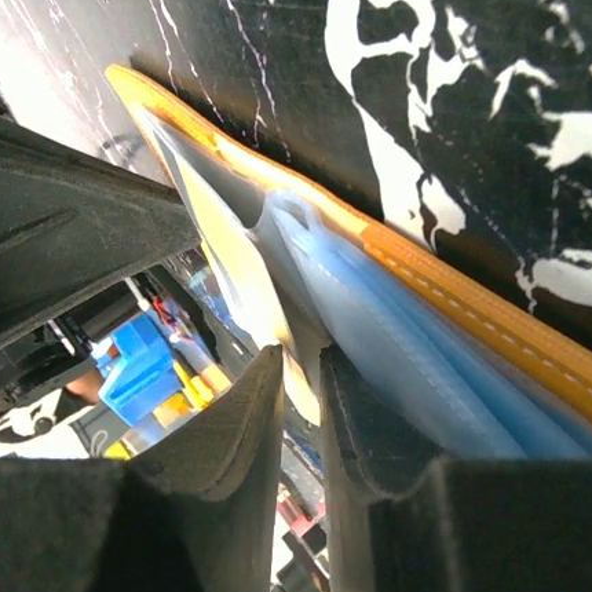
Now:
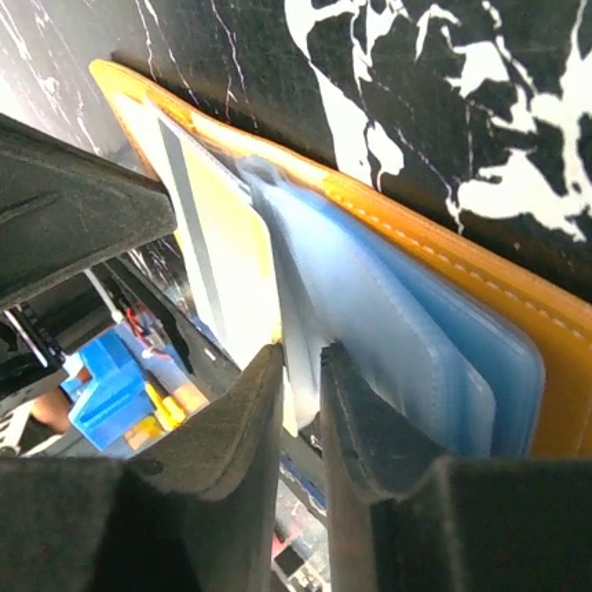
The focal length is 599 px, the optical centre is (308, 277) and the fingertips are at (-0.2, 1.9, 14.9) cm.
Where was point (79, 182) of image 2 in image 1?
[96, 198]
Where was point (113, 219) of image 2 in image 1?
[134, 235]
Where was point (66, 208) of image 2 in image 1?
[84, 225]
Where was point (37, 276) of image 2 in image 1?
[56, 297]
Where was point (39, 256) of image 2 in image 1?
[57, 276]
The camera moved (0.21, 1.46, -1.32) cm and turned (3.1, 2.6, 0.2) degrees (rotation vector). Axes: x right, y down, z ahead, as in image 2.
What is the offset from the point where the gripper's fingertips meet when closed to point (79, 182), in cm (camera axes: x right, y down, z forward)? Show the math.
In image 1: (96, 198)
Lens distortion: small
With the camera's turn undone = (96, 198) rotated by (-3.1, -2.6, -0.2) degrees = (66, 230)
Disparity in y = 230 - 182 = 48 px
Pixels from centre = 230 - 277 = -47 px
Depth = (focal length * move down - pixels from centre * move ahead) / disparity = (599 * 1.46 - (-47) * (-1.32)) / 48 = (874.54 - 62.04) / 48 = 812.5 / 48 = 16.9 cm
Right of the camera = (x - centre x) * depth / focal length = (79 - 308) * 16.9 / 599 = -6.5 cm
Down from the camera = (y - centre y) * depth / focal length = (182 - 277) * 16.9 / 599 = -2.7 cm
Offset = (right, down, depth) - fingertips = (-6.5, -2.7, 16.9) - (-0.2, 1.9, 14.9) = (-6.3, -4.6, 2.0) cm
Between the fingers? no
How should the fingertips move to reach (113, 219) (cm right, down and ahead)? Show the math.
In image 1: (134, 235)
Lens distortion: small
With the camera's turn undone = (134, 235) rotated by (-3.1, -2.6, -0.2) degrees = (104, 268)
Disparity in y = 268 - 219 = 49 px
Pixels from centre = 268 - 277 = -9 px
Depth = (focal length * move down - pixels from centre * move ahead) / disparity = (599 * 1.46 - (-9) * (-1.32)) / 49 = (874.54 - 11.88) / 49 = 862.66 / 49 = 17.6 cm
Right of the camera = (x - centre x) * depth / focal length = (113 - 308) * 17.6 / 599 = -5.7 cm
Down from the camera = (y - centre y) * depth / focal length = (219 - 277) * 17.6 / 599 = -1.7 cm
Offset = (right, down, depth) - fingertips = (-5.7, -1.7, 17.6) - (-0.2, 1.9, 14.9) = (-5.5, -3.6, 2.7) cm
Between the fingers? no
